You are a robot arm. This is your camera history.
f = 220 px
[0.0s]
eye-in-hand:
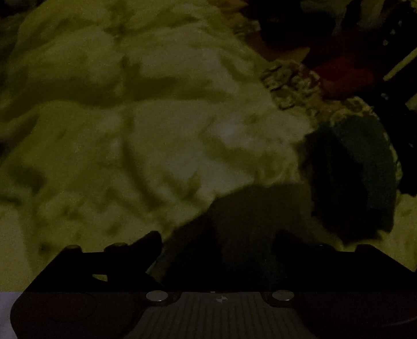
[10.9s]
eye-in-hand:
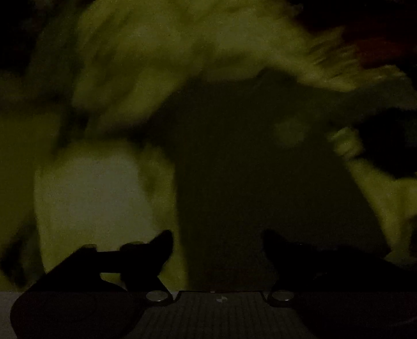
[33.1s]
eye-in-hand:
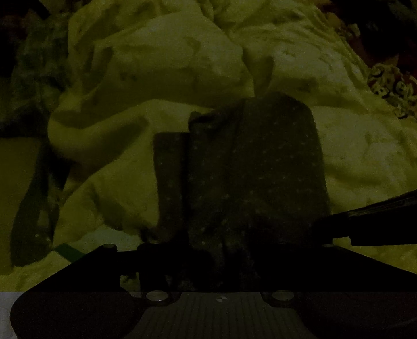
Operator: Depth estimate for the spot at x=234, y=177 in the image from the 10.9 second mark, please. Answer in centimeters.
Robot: Around 31.3 centimeters
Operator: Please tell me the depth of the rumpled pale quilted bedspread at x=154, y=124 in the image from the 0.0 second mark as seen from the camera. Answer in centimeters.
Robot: Around 35.4 centimeters
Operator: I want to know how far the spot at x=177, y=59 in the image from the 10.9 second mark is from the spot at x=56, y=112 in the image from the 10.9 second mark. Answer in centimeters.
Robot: Around 33.0 centimeters
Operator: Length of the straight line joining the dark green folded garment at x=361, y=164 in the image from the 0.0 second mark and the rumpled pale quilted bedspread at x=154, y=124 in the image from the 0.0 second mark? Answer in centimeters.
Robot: Around 36.2 centimeters
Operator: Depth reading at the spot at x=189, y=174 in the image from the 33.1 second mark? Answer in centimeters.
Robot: Around 19.0 centimeters
